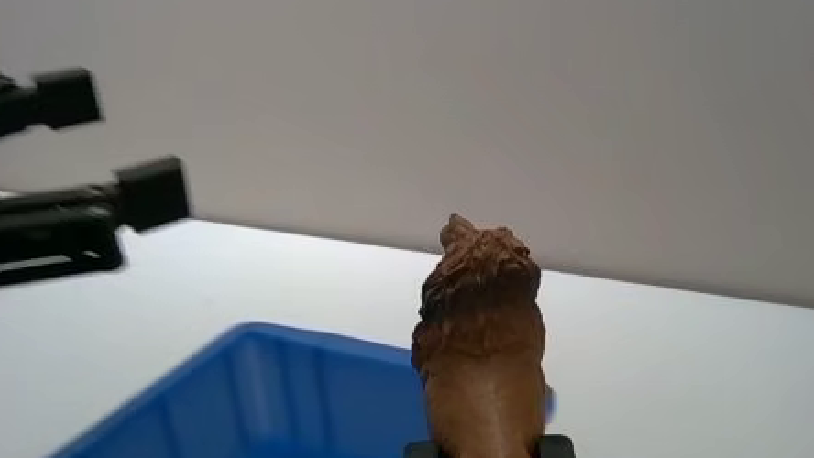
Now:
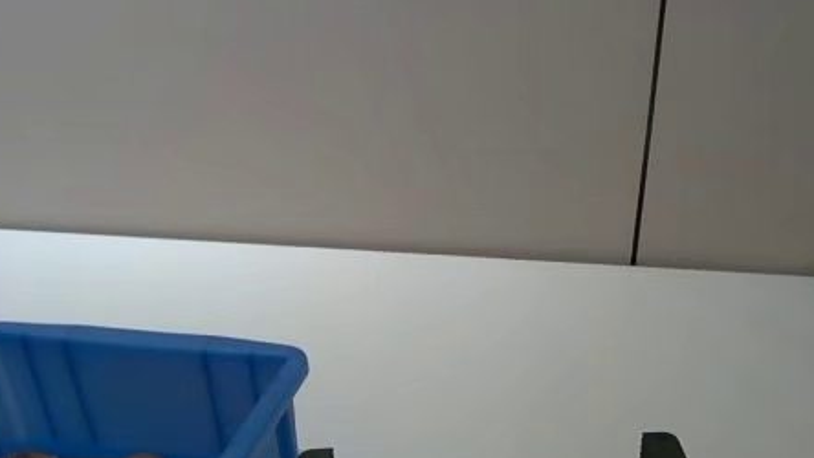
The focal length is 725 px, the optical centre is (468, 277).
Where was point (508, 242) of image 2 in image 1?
[749, 282]
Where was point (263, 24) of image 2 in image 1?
[512, 44]
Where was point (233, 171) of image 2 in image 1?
[466, 188]
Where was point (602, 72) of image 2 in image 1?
out of view
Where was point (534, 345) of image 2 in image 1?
[782, 401]
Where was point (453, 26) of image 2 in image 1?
[713, 48]
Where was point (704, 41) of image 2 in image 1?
out of view
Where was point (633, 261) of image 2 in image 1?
out of view
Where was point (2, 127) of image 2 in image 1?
[263, 135]
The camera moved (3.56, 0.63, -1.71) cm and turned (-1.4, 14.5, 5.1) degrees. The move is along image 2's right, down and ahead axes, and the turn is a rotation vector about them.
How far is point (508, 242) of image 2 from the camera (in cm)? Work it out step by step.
Match in image 1: (749, 282)
Lens distortion: small
Corrected for the turn = (749, 282) rotated by (1.4, -14.5, -5.1) degrees = (552, 249)
Parallax in x = 552 - 508 = 44 px
Pixels from centre = 552 - 468 = 84 px
Depth = (focal length * move right - pixels from centre * move ahead) / parallax = (725 * 3.56 - 84 * (-1.71)) / 44 = (2581 - (-143.64)) / 44 = 2724.64 / 44 = 61.9 cm
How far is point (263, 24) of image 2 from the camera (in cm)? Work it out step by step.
Match in image 1: (512, 44)
Lens distortion: small
Corrected for the turn = (512, 44) rotated by (1.4, -14.5, -5.1) degrees = (304, 24)
Parallax in x = 304 - 263 = 41 px
Pixels from centre = 304 - 468 = -164 px
Depth = (focal length * move right - pixels from centre * move ahead) / parallax = (725 * 3.56 - (-164) * (-1.71)) / 41 = (2581 - 280.44) / 41 = 2300.56 / 41 = 56.1 cm
